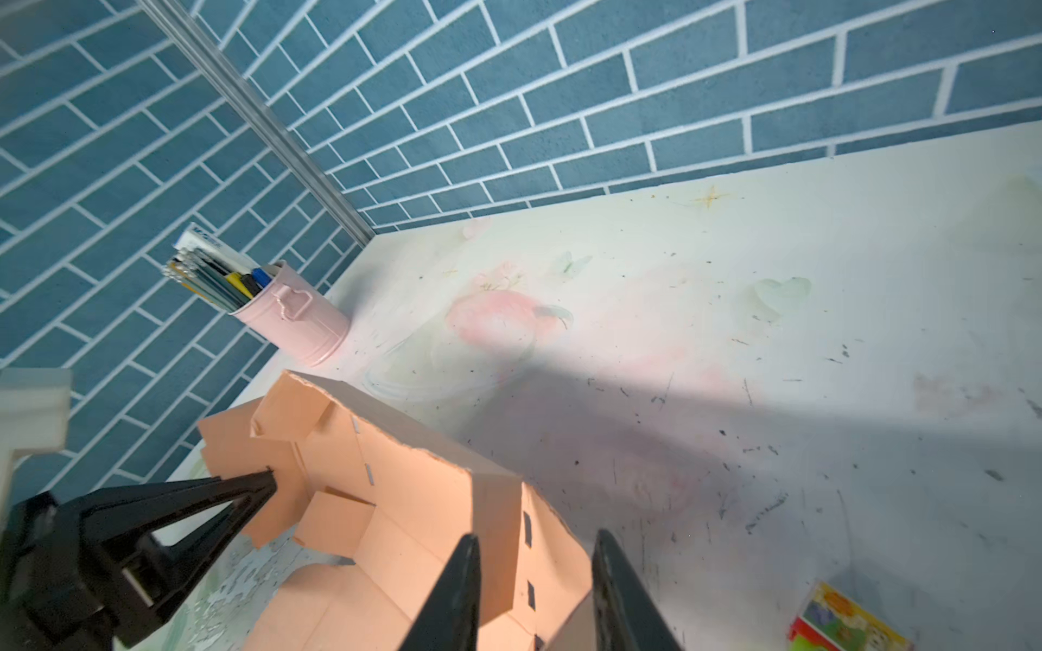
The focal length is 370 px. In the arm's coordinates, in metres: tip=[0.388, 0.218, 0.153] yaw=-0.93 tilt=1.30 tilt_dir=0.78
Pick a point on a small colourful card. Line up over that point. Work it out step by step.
Small colourful card: at (845, 625)
Spot straight below the gripper: (652, 643)
Offset right in the image ≈ 0.079 m
Offset up in the image ≈ -0.005 m (measured parallel to the ground, though from here the point appears above the landing spot)
Image right, in the arm's axes = (cos(yaw), sin(yaw)) = (cos(-0.93), sin(-0.93)) = (0.598, -0.802)
Image up, in the arm's axes = (-sin(yaw), cos(yaw)) = (0.802, 0.598)
Move = offset right × image right + offset up × image up = 0.079 × (0.598, -0.802) + (-0.005) × (0.802, 0.598) = (0.043, -0.066) m
New position = tip + move = (0.388, 0.218) + (0.043, -0.066) = (0.431, 0.152) m
Distance to move = √(0.043² + (-0.066)²) = 0.079 m
Lined up before moving (within 0.02 m)? 0.079 ≥ 0.02, so no
